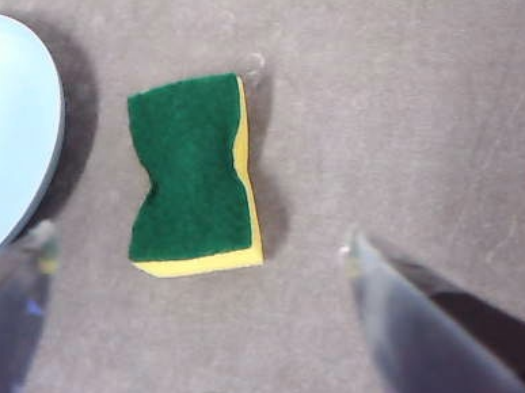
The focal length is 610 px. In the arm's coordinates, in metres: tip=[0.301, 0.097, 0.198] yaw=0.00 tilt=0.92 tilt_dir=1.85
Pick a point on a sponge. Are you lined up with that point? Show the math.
Sponge: pixel (197, 222)
Spot straight below the gripper: (335, 361)
Offset right in the image ≈ -0.056 m
Offset up in the image ≈ 0.062 m
Image right, in the arm's axes = (cos(yaw), sin(yaw)) = (cos(0.00), sin(0.00)) = (1.000, 0.000)
Image up, in the arm's axes = (-sin(yaw), cos(yaw)) = (0.000, 1.000)
Move = offset right · image right + offset up · image up = -0.056 · (1.000, 0.000) + 0.062 · (0.000, 1.000) = (-0.056, 0.062) m
Target = tip + move = (0.301, 0.097) + (-0.056, 0.062) = (0.245, 0.159) m
Distance to move = √((-0.056)² + 0.062²) = 0.084 m
Lined up (within 0.02 m)? 0.084 ≥ 0.02, so no
